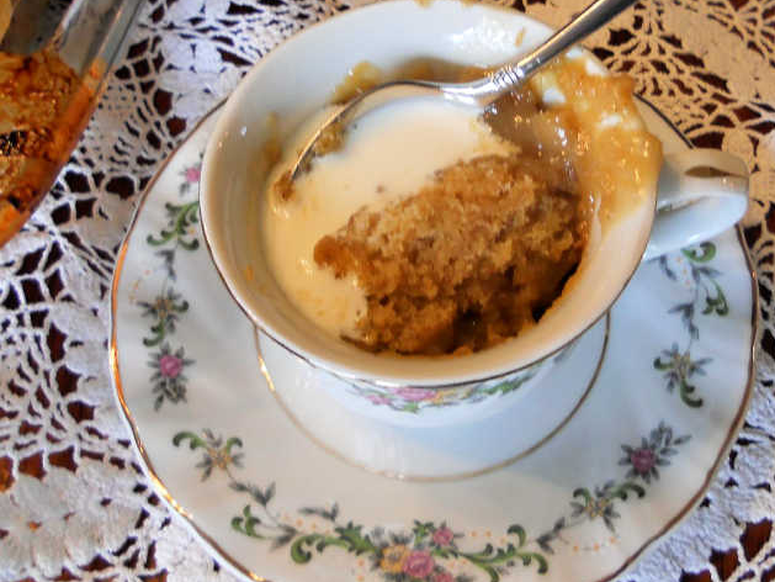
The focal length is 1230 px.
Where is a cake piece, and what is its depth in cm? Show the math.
Pixel: (462, 255)
Edges: (366, 295), (580, 209)
Size in pixels = √((580 − 366)² + (295 − 209)²) = 231 px
Physical size ≈ 4.7 cm
Distance = focal length × physical size / size in pixels = 1230 × 4.7 / 231 = 25.0 cm
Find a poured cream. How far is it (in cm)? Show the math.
Pixel: (357, 185)
Edges: (276, 279), (449, 104)
Size in pixels = √((449 − 276)² + (279 − 104)²) = 246 px
Physical size ≈ 5.2 cm
Distance = focal length × physical size / size in pixels = 1230 × 5.2 / 246 = 26.0 cm
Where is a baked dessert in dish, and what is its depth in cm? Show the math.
Pixel: (455, 210)
Edges: (277, 280), (651, 136)
Size in pixels = √((651 − 277)² + (280 − 136)²) = 401 px
Physical size ≈ 8.3 cm
Distance = focal length × physical size / size in pixels = 1230 × 8.3 / 401 = 25.5 cm
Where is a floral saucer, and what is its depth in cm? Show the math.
Pixel: (450, 516)
Edges: (129, 422), (721, 456)
Size in pixels = √((721 − 129)² + (456 − 422)²) = 593 px
Physical size ≈ 12.3 cm
Distance = focal length × physical size / size in pixels = 1230 × 12.3 / 593 = 25.5 cm
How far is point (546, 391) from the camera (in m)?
0.267
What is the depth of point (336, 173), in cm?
26.3
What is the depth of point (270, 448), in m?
0.259
